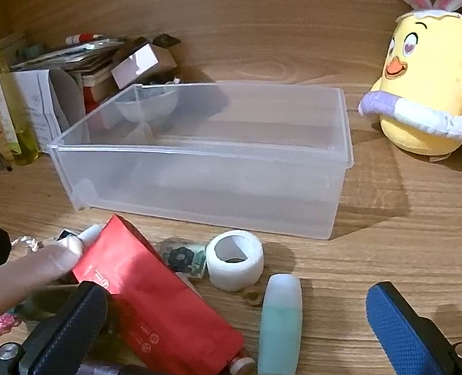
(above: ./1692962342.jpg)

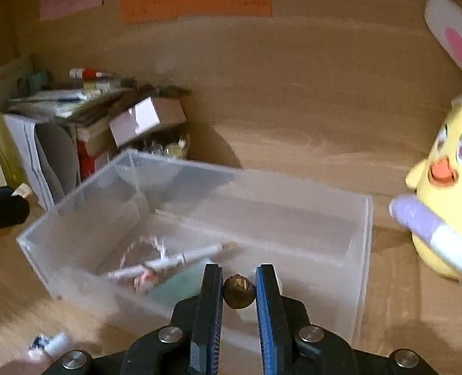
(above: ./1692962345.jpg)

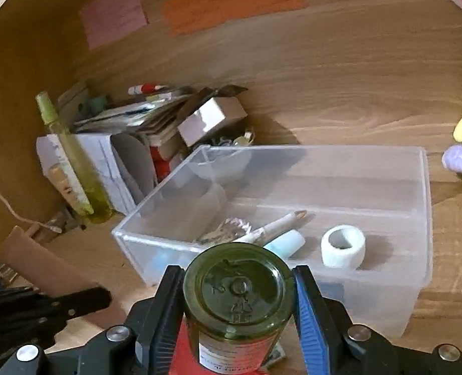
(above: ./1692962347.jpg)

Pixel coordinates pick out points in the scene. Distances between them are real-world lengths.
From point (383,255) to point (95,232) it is 390 millimetres.
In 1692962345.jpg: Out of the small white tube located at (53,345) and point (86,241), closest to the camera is the small white tube located at (53,345).
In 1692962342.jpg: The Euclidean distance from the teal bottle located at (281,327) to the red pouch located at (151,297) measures 80 millimetres.
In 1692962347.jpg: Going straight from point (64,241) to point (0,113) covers 254 millimetres.
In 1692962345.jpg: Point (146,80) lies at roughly 404 millimetres from the camera.
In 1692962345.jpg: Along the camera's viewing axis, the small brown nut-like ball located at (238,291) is 122 millimetres out.
